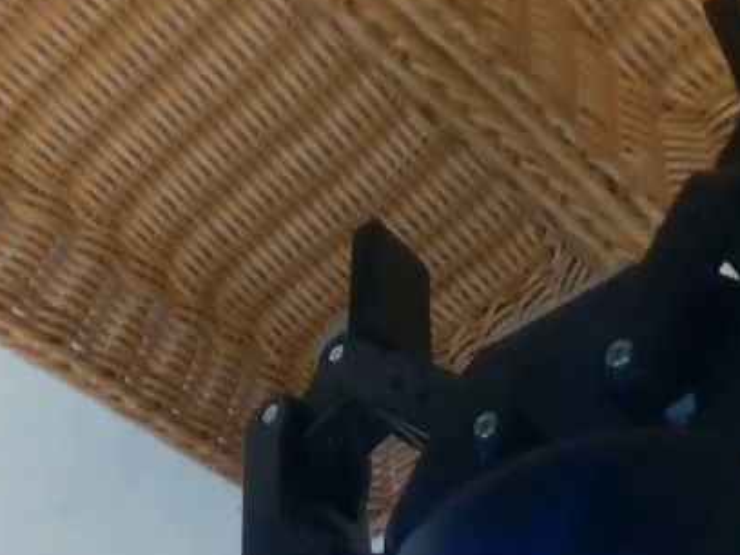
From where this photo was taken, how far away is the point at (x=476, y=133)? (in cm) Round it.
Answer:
roughly 37 centimetres
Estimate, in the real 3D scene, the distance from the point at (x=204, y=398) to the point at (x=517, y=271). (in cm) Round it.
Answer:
roughly 14 centimetres
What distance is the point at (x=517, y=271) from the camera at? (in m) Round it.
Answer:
roughly 0.46 metres
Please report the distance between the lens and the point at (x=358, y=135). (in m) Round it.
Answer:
roughly 0.43 metres
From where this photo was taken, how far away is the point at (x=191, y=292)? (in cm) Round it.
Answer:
roughly 47 centimetres
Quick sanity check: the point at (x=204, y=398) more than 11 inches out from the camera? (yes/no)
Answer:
yes
